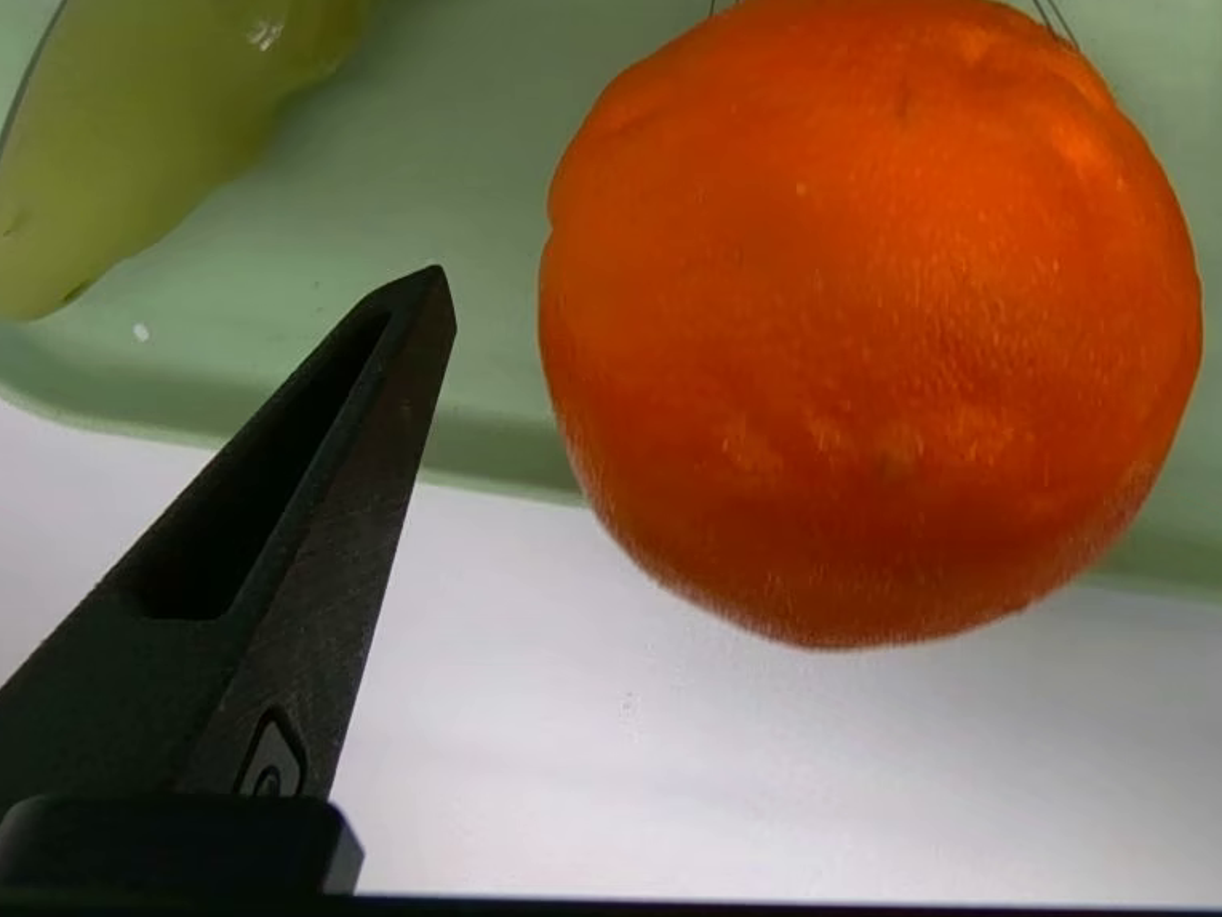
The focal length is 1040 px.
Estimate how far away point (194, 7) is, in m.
0.125
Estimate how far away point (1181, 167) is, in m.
0.152
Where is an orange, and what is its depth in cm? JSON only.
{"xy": [869, 284], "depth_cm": 8.9}
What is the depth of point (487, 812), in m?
0.209
